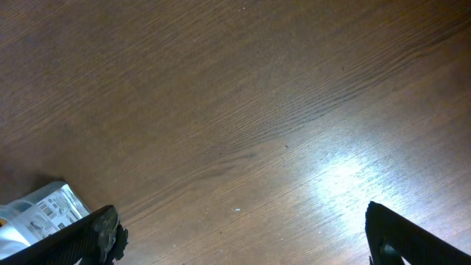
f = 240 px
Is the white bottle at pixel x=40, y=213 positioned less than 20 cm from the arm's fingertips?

No.

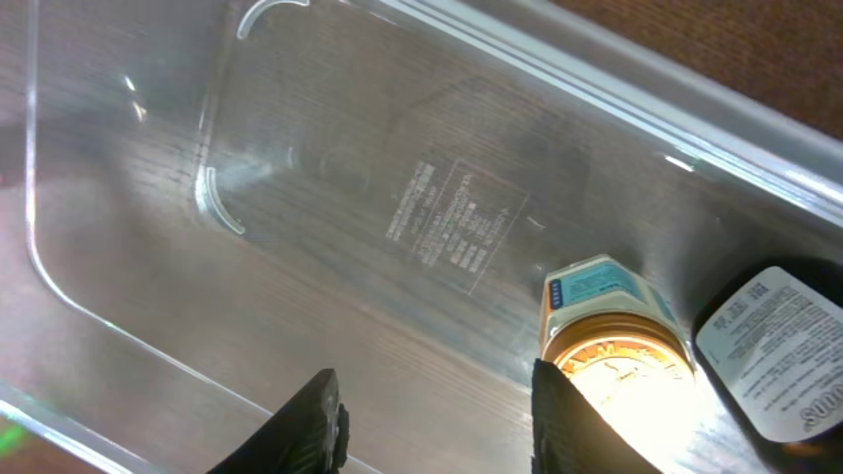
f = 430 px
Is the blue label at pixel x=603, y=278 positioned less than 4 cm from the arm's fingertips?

No.

